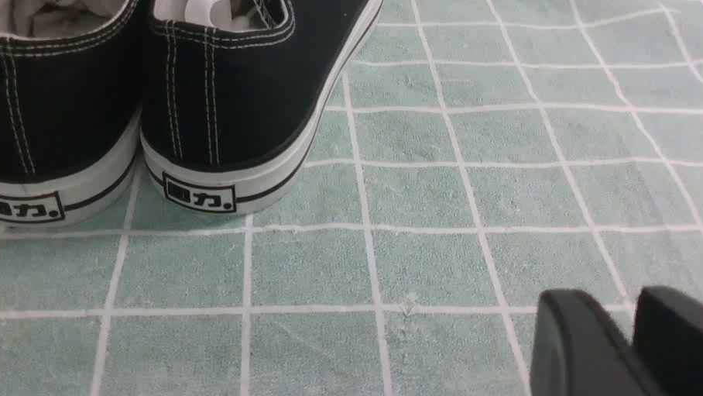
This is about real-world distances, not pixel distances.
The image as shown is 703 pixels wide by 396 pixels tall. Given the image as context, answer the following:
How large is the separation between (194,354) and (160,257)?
0.047 meters

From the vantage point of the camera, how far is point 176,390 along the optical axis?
0.767 feet

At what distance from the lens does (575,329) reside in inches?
4.23

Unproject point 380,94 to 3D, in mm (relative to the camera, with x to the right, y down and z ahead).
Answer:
(15, -53, 359)

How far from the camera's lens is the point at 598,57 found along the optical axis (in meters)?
0.398

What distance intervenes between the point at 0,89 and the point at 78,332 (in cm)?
8.8

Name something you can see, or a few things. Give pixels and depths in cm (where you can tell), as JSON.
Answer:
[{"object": "green checked cloth", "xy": [516, 119], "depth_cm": 35.2}, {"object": "black canvas lace-up sneakers", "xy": [160, 67]}]

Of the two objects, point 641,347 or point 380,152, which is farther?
point 380,152

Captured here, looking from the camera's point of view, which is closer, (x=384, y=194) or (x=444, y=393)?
(x=444, y=393)

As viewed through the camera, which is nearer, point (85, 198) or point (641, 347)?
point (641, 347)

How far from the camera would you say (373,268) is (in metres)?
0.277

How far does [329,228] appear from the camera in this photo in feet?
0.951

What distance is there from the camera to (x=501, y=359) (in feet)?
0.832

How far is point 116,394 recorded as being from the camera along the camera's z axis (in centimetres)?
23.1

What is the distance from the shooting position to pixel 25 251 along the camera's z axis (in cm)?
26.8

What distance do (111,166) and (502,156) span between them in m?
0.176

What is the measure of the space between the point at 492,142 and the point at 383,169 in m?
0.058

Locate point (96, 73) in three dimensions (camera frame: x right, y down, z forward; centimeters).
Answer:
(-9.0, -4.4, 24.3)
